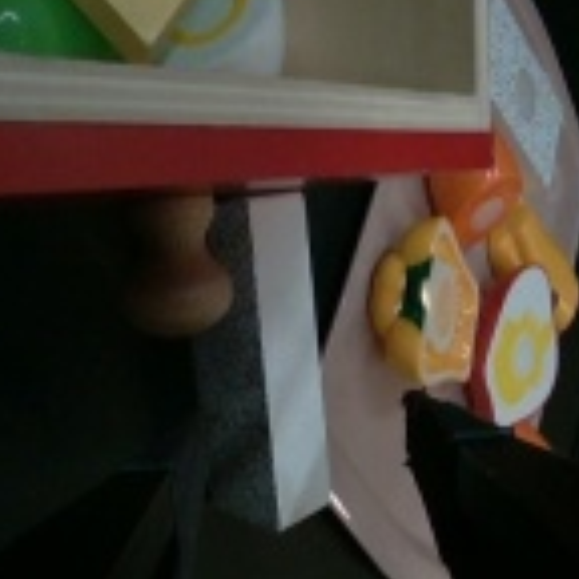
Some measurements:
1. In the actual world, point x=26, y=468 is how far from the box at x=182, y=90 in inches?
4.1 inches
